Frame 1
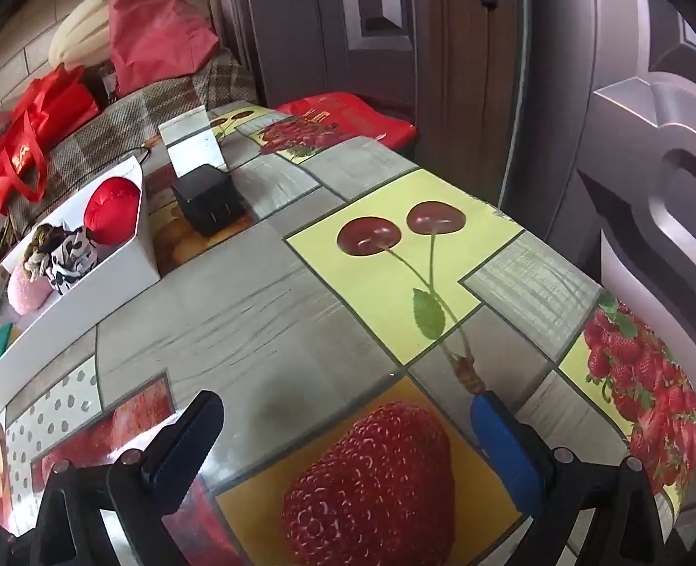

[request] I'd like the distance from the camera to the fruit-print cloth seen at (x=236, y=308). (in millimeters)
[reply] 162 millimeters
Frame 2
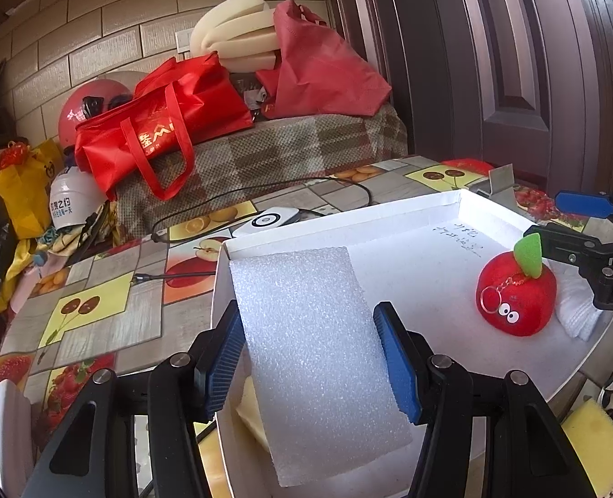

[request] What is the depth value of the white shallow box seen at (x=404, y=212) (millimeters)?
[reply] 307 millimeters
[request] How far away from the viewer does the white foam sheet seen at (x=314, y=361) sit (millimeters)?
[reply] 103 millimeters
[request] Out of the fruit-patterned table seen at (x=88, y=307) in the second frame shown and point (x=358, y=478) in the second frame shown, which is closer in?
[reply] point (x=358, y=478) in the second frame shown
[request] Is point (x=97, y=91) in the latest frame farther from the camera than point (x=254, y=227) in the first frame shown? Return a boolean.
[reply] true
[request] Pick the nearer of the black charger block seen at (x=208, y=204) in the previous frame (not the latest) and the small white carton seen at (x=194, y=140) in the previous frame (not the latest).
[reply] the black charger block
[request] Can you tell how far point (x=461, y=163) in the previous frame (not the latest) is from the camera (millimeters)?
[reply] 333 millimeters
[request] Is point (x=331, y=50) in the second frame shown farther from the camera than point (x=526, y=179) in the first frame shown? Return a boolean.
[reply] true
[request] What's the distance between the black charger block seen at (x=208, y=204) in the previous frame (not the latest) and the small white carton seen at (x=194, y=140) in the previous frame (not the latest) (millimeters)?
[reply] 141 millimeters
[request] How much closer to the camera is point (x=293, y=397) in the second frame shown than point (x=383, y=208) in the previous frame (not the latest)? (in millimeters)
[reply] 106 millimeters
